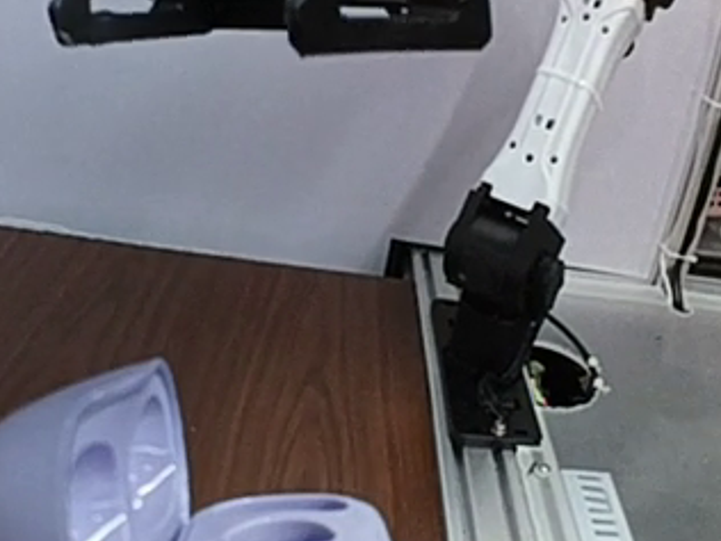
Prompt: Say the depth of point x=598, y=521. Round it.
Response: approximately 49 cm

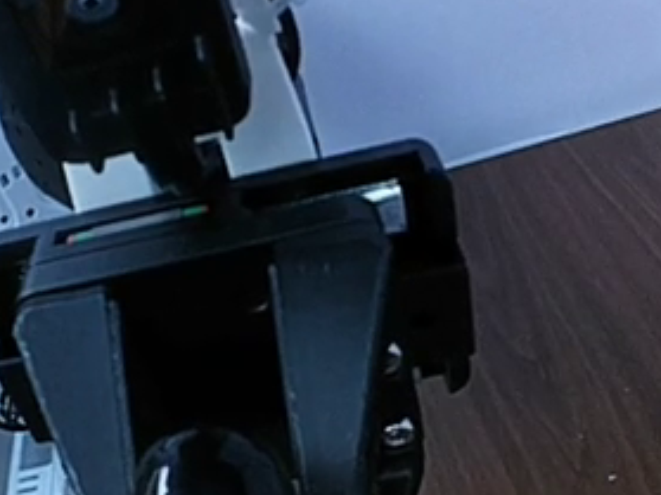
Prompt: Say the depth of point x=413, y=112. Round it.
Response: approximately 78 cm

